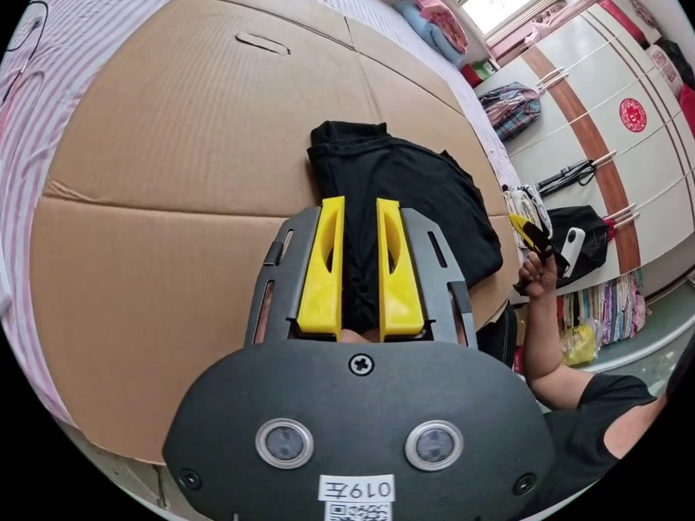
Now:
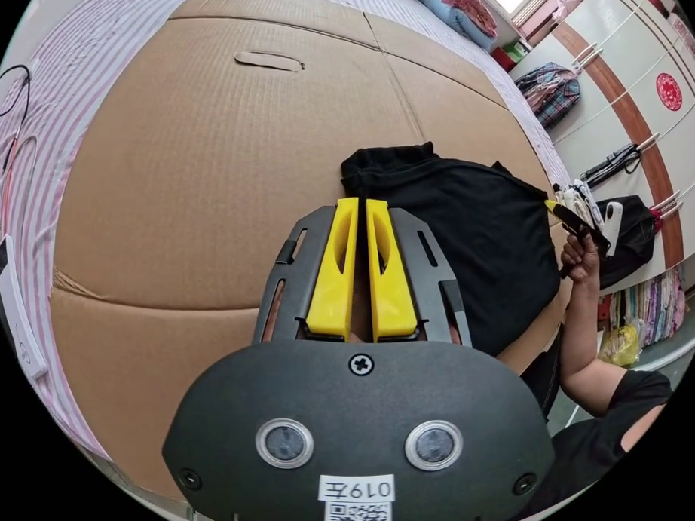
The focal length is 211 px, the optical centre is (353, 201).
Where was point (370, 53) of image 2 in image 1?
[345, 51]
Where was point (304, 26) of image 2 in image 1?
[293, 20]
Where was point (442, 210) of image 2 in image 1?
[390, 174]
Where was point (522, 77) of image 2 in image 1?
[486, 93]
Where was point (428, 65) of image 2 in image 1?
[394, 68]
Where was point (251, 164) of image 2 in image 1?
[243, 113]
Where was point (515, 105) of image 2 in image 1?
[473, 115]
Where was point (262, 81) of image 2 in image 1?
[256, 57]
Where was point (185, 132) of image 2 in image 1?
[192, 82]
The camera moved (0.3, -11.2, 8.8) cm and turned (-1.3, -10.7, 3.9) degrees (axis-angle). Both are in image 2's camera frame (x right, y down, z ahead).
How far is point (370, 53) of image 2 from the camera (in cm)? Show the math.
Same point in image 1: (345, 51)
Lens distortion: too large to triangulate
Depth ≈ 61.7 cm
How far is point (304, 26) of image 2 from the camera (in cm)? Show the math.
Same point in image 1: (293, 20)
Lens distortion: too large to triangulate
Depth ≈ 54.5 cm
